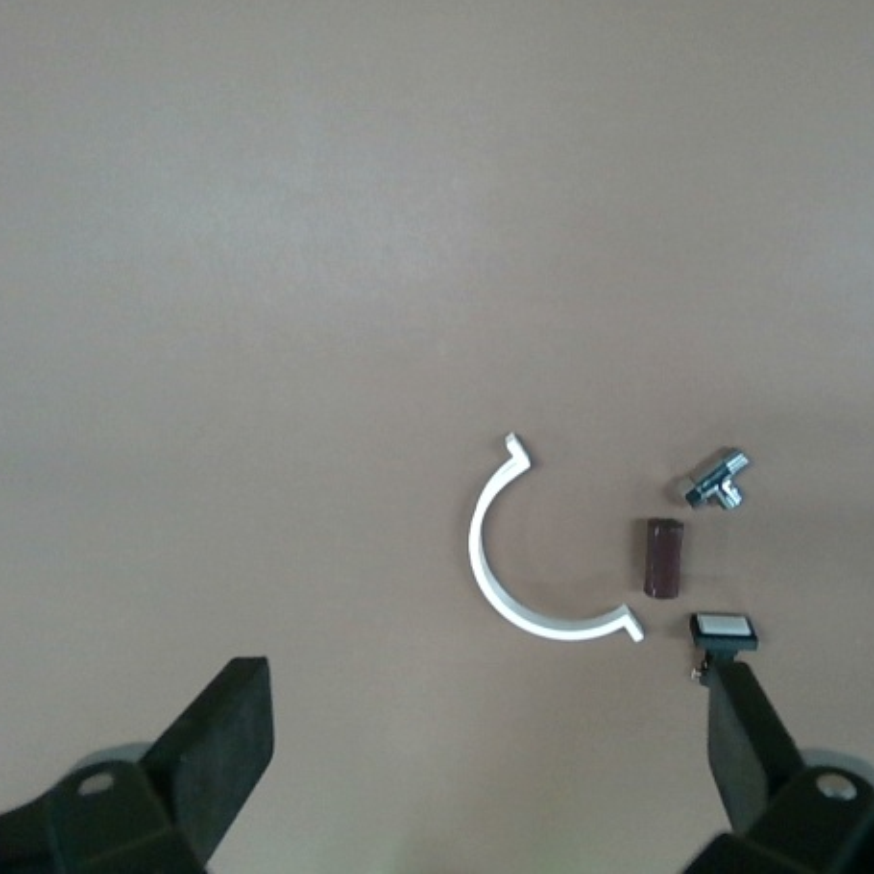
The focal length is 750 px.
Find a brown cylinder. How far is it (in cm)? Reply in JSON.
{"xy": [665, 533], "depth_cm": 59.7}
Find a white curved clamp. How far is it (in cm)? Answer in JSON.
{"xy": [558, 629], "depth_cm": 61.6}
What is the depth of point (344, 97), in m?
0.572
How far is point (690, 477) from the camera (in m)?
0.612
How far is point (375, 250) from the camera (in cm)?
59.0
